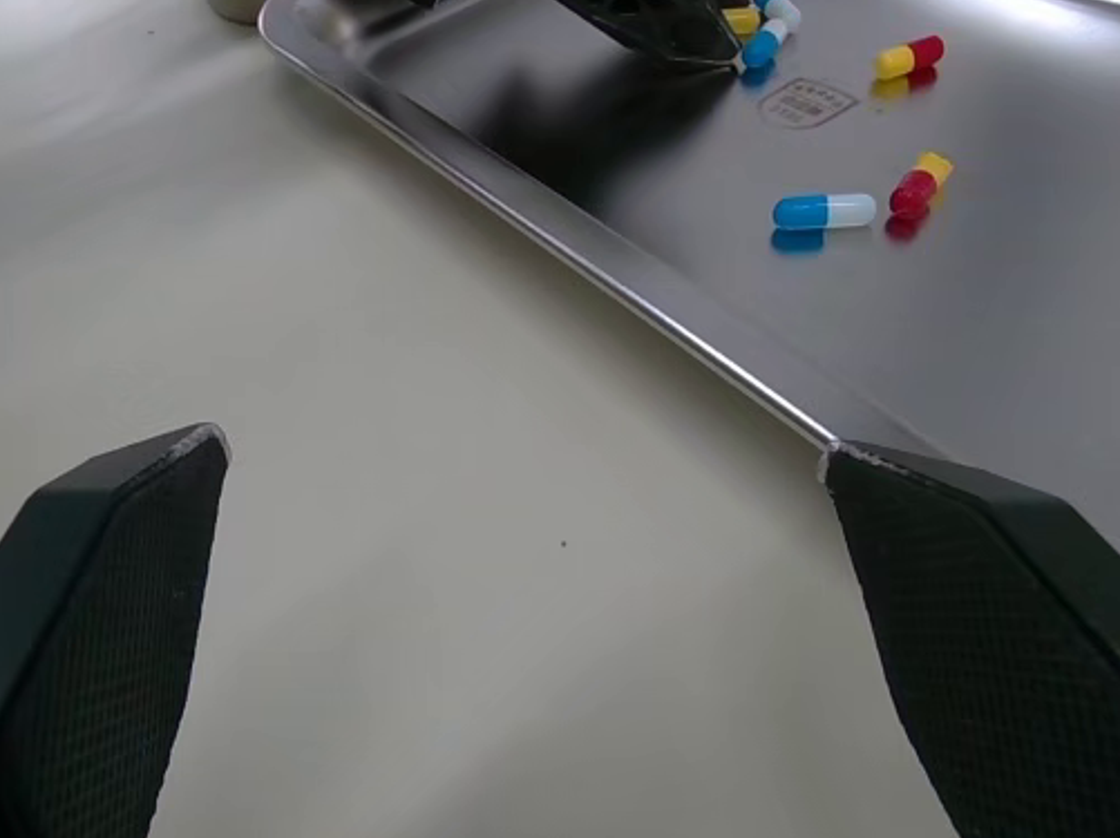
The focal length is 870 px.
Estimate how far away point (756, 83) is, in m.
0.242
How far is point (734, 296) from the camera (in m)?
0.190
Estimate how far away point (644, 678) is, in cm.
13.8
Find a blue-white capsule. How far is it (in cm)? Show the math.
Location: (821, 208)
Edges: (774, 212), (875, 212)
Size in pixels = 875 - 774 = 101 px
True size ~ 2.2 cm
Distance = focal length * true size / size in pixels = 870 * 2.2 / 101 = 19.0 cm
